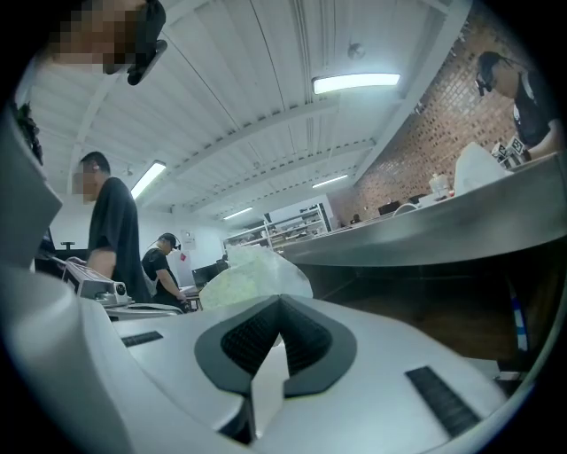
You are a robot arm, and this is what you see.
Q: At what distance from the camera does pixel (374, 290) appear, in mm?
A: 494 mm
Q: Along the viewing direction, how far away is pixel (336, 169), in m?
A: 3.587 m
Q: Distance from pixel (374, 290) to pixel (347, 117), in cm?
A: 261.5 cm
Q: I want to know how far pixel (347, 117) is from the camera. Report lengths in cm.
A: 178.6 cm
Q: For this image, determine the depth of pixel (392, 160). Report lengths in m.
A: 2.054 m
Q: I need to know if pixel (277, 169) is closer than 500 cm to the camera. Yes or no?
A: Yes
